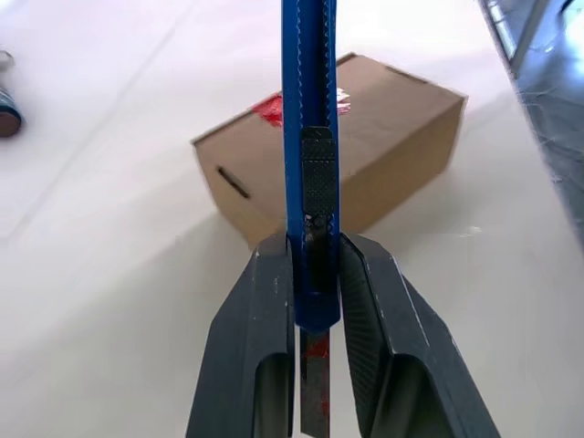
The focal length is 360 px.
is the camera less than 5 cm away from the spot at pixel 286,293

no

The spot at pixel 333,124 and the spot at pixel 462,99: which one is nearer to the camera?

the spot at pixel 333,124

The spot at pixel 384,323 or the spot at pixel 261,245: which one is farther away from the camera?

the spot at pixel 261,245

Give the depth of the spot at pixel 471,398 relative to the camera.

about 5.5 cm

